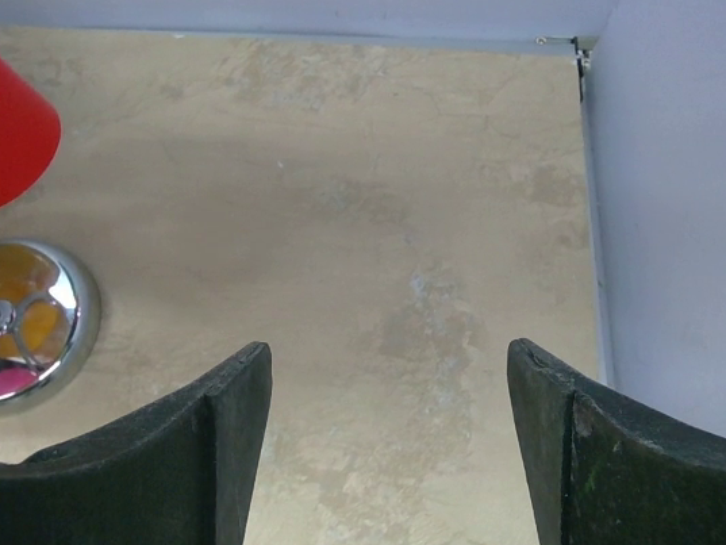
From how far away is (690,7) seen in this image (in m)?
0.393

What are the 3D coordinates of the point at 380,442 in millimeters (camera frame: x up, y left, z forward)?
(-136, -14, 418)

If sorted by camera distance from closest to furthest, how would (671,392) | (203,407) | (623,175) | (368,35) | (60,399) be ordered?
(203,407) < (671,392) < (60,399) < (623,175) < (368,35)

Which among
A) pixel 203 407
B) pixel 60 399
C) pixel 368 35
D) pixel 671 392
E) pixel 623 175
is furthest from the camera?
pixel 368 35

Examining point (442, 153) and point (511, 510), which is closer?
point (511, 510)

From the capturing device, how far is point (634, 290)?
0.445 metres

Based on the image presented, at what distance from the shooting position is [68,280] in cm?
45.0

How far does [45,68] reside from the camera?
549 mm

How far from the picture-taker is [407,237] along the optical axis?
1.566ft

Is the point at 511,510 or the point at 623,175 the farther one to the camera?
the point at 623,175

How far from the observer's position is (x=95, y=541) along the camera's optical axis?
0.063 metres

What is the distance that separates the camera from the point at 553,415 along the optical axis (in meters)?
0.105

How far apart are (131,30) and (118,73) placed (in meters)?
0.055

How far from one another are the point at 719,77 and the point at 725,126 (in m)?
0.036

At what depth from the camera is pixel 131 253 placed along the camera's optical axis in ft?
1.570

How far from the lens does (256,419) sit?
136mm

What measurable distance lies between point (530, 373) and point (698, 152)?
13.36 inches

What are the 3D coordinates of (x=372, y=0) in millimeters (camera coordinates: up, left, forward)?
(271, -10, 538)

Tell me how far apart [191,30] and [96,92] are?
0.118 metres

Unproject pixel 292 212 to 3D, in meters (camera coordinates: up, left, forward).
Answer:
(0.054, 0.063, 0.488)

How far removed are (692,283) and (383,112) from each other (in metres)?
0.312

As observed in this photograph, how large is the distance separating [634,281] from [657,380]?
88 mm

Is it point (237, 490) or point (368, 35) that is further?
point (368, 35)
